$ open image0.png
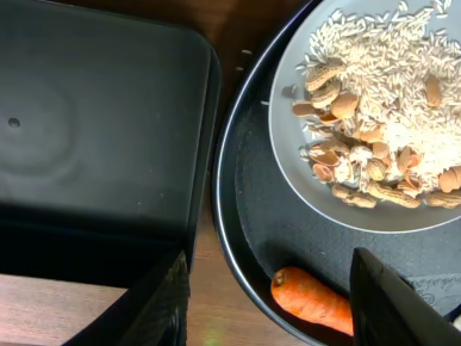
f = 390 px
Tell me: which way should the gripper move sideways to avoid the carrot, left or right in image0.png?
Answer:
left
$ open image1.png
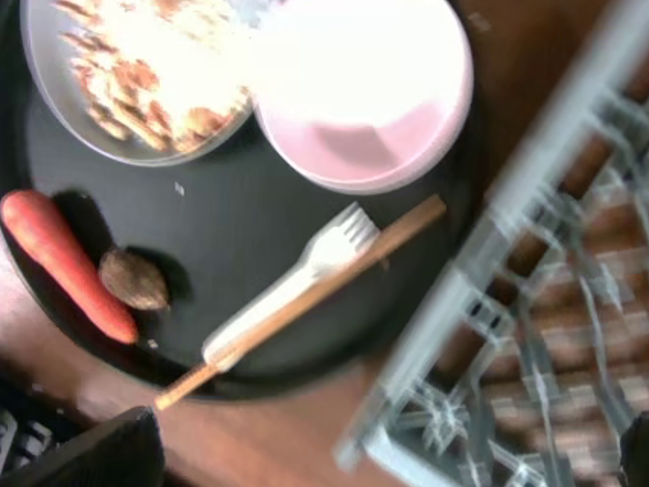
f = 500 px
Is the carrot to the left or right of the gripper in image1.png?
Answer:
left
